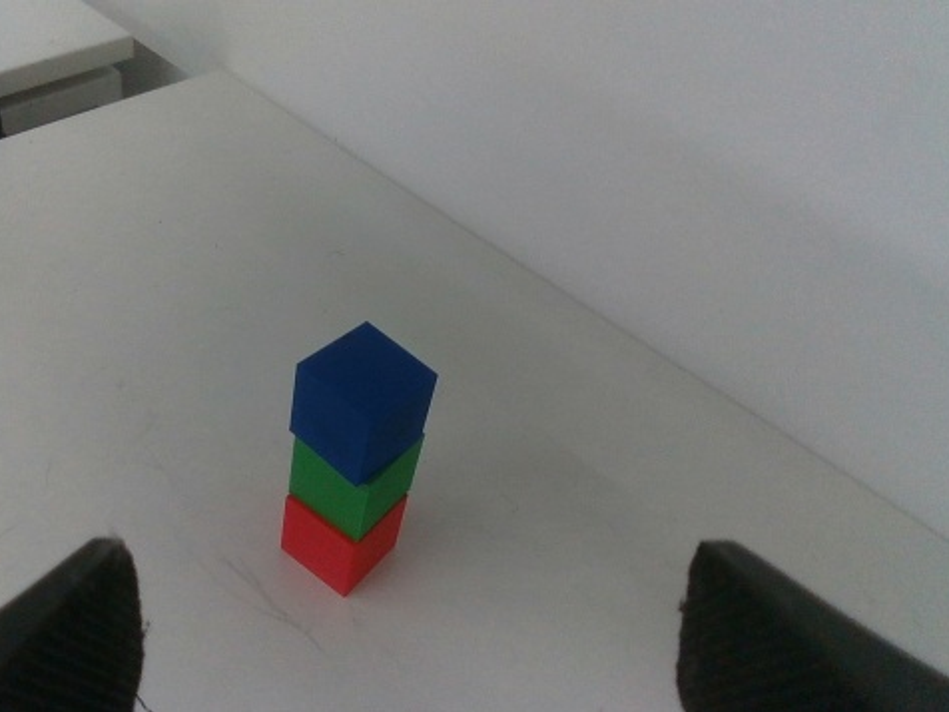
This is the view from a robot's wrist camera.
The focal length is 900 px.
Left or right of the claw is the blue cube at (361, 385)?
left
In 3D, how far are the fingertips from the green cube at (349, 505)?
35.9 cm
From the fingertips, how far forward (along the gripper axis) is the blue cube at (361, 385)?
29.4 cm
